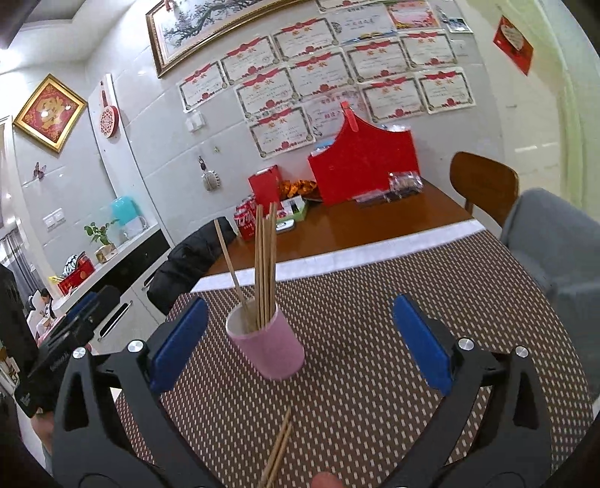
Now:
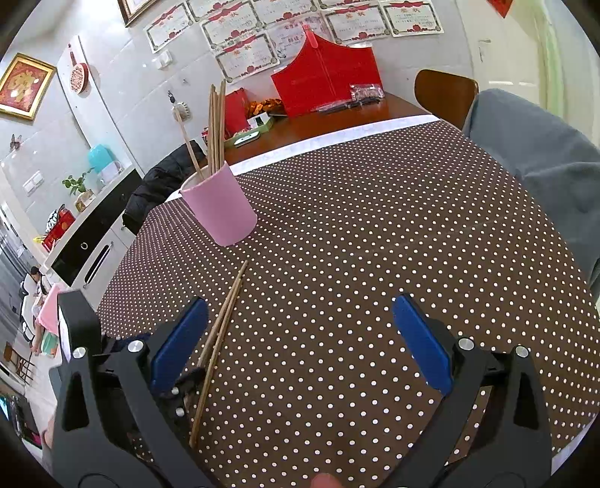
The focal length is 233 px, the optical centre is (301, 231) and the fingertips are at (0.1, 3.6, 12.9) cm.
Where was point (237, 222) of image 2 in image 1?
[285, 361]
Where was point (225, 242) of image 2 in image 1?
[271, 375]
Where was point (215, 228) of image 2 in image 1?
[261, 362]
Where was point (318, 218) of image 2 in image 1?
[370, 366]
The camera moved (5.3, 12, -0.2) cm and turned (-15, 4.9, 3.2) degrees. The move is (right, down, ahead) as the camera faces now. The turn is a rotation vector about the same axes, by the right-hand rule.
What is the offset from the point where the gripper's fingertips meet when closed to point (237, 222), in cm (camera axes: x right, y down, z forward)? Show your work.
In image 1: (285, 361)
Lens distortion: too large to triangulate
Depth ≈ 33.0 cm
Right of the camera ≈ -9.3 cm
Down from the camera ≈ -1.2 cm
Offset = (right, down, depth) − fingertips = (-9.3, -1.2, 33.0) − (0.1, 3.6, 12.9) = (-9.4, -4.8, 20.1) cm
Between the fingers? no
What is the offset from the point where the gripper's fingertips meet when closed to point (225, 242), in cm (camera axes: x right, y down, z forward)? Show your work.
In image 1: (271, 375)
Lens distortion: too large to triangulate
Depth ≈ 34.1 cm
Right of the camera ≈ -11.5 cm
Down from the camera ≈ 1.8 cm
Offset = (right, down, depth) − fingertips = (-11.5, 1.8, 34.1) − (0.1, 3.6, 12.9) = (-11.6, -1.8, 21.2) cm
Between the fingers? no
